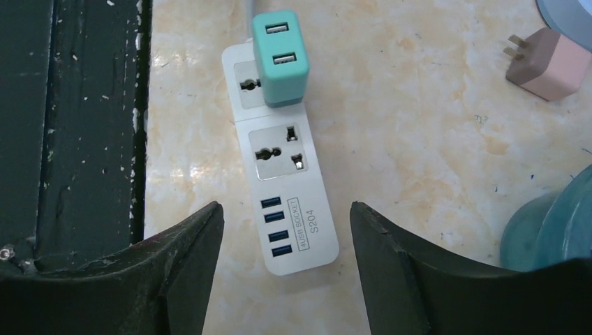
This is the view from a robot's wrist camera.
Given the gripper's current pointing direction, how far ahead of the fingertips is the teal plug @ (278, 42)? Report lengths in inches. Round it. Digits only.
3
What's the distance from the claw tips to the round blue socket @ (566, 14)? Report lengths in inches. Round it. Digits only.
12
